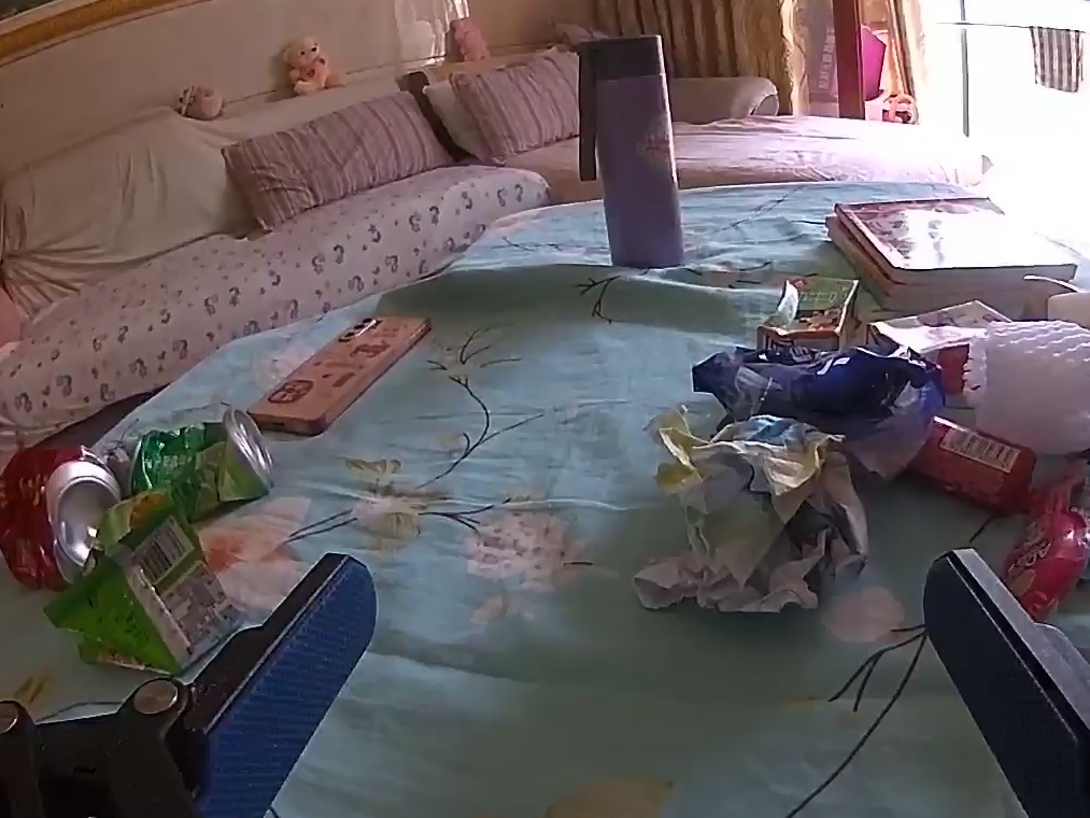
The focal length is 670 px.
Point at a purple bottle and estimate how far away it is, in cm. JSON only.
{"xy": [640, 156], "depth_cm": 49.4}
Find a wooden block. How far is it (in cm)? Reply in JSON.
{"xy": [344, 371], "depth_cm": 43.5}
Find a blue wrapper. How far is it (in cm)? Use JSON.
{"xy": [818, 388], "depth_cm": 24.5}
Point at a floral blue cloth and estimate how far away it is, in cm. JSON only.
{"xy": [570, 737], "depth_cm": 18.1}
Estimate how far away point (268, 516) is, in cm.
29.4
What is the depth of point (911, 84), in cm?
330.1
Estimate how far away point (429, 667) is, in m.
0.209
